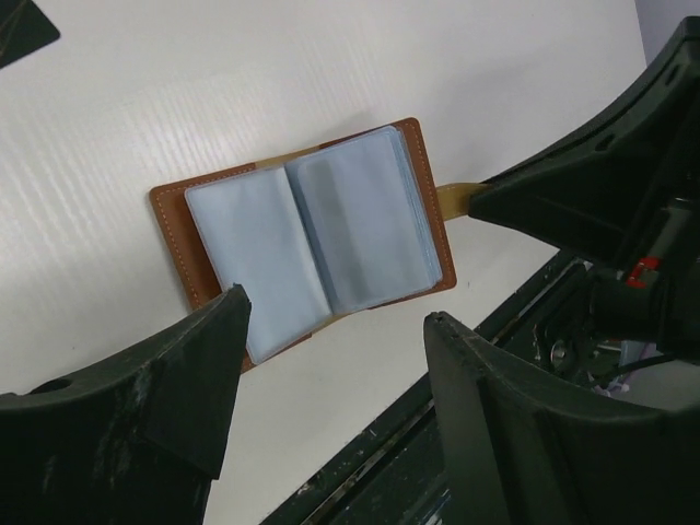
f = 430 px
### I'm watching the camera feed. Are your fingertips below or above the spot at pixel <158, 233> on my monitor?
Below.

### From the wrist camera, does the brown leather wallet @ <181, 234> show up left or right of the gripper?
Left.

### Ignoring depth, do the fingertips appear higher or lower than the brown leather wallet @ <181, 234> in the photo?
Lower.

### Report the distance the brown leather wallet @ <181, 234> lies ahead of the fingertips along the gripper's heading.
About 67 millimetres.

